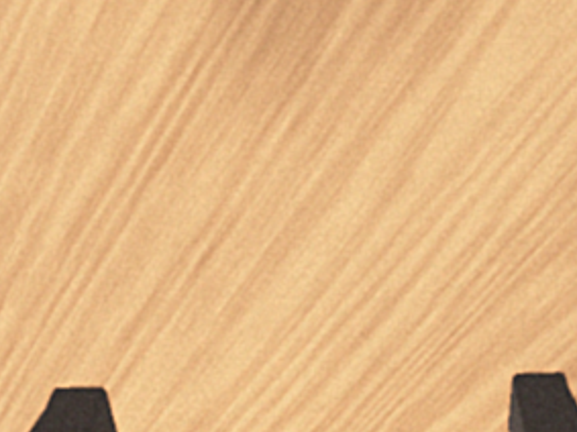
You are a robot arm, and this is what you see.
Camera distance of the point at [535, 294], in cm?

Roughly 17.0 centimetres

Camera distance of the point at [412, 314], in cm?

Roughly 17.4 centimetres

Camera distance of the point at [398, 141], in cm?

Roughly 15.0 centimetres

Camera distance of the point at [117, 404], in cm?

Roughly 19.3 centimetres

